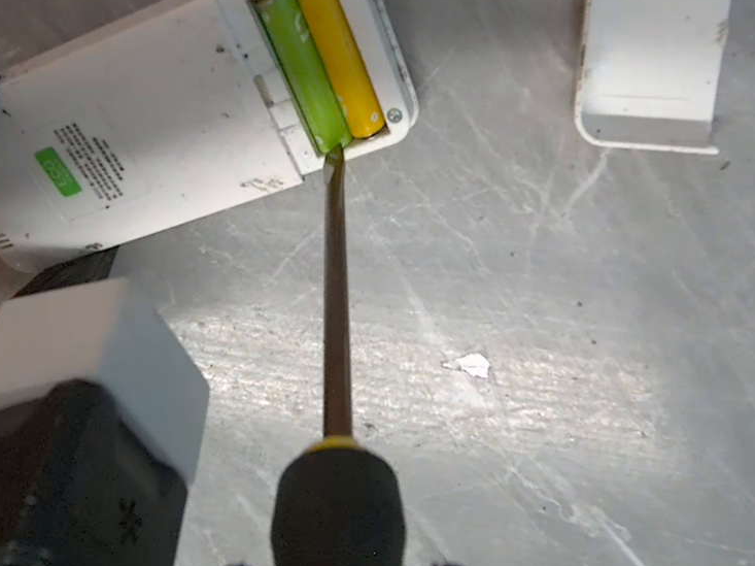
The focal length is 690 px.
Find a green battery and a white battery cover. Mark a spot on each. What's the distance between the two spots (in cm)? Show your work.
Green battery: pixel (305, 78), depth ~ 18.1 cm
White battery cover: pixel (655, 25), depth ~ 18.1 cm
Offset in the image plane ~ 9.2 cm
Depth offset = 18.1 - 18.1 = 0.0 cm
Distance = sqrt(offset in the image plane**2 + depth offset**2) = sqrt(9.2**2 + 0.0**2) = 9.2 cm
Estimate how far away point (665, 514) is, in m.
0.214
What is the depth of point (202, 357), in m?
0.232
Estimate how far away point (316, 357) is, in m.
0.224
